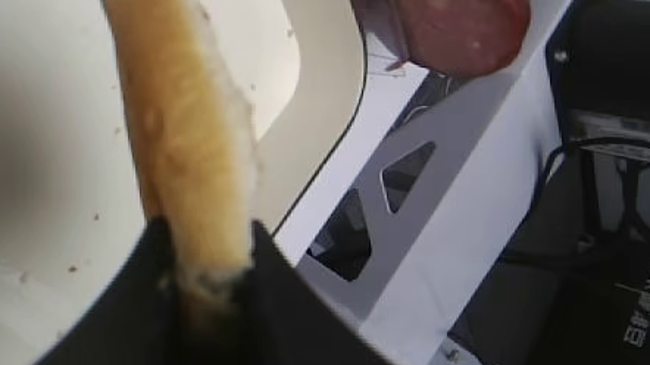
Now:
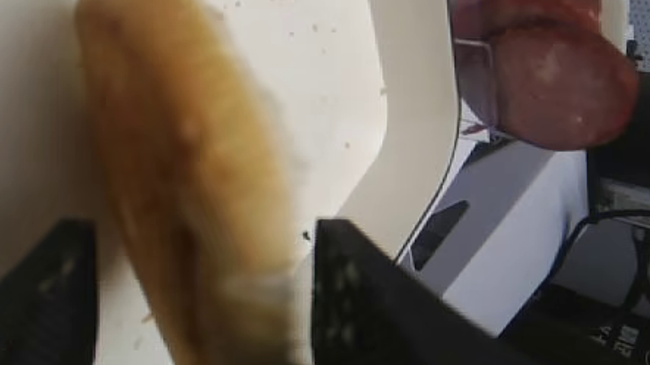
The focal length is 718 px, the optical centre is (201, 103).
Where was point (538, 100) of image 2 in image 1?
[438, 30]
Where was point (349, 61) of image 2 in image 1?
[243, 4]
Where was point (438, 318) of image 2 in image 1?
on the gripper
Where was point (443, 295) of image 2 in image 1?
[420, 235]
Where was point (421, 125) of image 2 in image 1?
[331, 63]
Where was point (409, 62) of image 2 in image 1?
[309, 2]
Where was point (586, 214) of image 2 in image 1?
[557, 146]
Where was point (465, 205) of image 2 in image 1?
[432, 145]
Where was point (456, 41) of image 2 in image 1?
out of view
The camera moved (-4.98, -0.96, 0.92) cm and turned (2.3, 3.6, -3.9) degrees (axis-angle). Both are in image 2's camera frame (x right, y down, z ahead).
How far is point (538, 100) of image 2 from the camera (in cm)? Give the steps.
Same point in image 1: (438, 30)
Lens distortion: small
Without the rotation = (438, 30) rotated by (-2.3, -3.6, 3.9) degrees = (392, 74)
Disparity in x = 392 − 538 = -146 px
Pixels from centre = 392 − 201 = 191 px
Depth = (focal length × move right − pixels from centre × move ahead) ÷ disparity = (718 × (-4.98) − 191 × 0.92) ÷ (-146) = (-3575.64 − 175.72) ÷ (-146) = -3751.36 ÷ (-146) = 25.7 cm
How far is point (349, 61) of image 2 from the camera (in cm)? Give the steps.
Same point in image 1: (243, 4)
Lens distortion: small
Without the rotation = (243, 4) rotated by (-2.3, -3.6, 3.9) degrees = (203, 35)
Disparity in x = 203 − 349 = -146 px
Pixels from centre = 203 − 201 = 2 px
Depth = (focal length × move right − pixels from centre × move ahead) ÷ disparity = (718 × (-4.98) − 2 × 0.92) ÷ (-146) = (-3575.64 − 1.84) ÷ (-146) = -3577.48 ÷ (-146) = 24.5 cm
